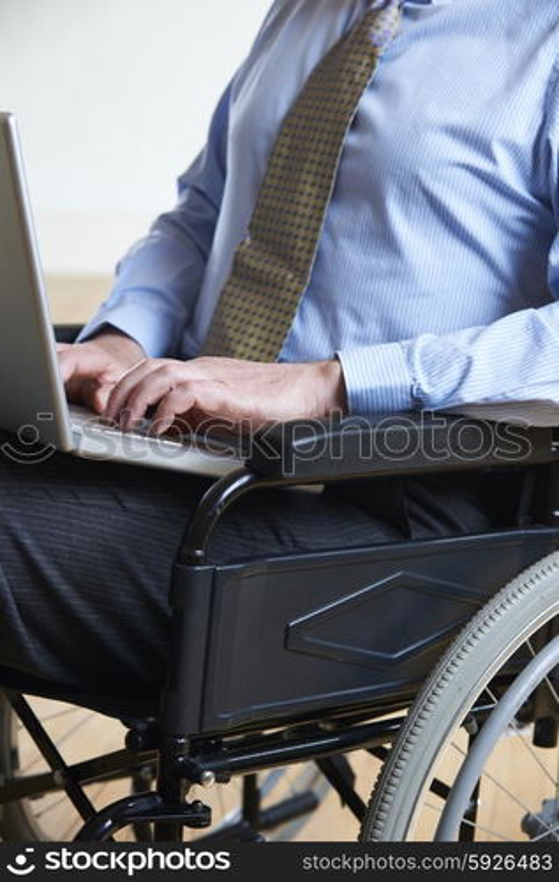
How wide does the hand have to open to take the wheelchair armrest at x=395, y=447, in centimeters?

4.7 centimeters

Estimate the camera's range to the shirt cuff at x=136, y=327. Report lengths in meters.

2.220 meters

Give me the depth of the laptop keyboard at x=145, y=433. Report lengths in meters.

1.782 meters

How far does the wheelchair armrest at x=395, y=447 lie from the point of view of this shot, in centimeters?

172.5 centimeters

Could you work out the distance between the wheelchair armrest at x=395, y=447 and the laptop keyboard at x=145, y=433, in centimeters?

22.1 centimeters

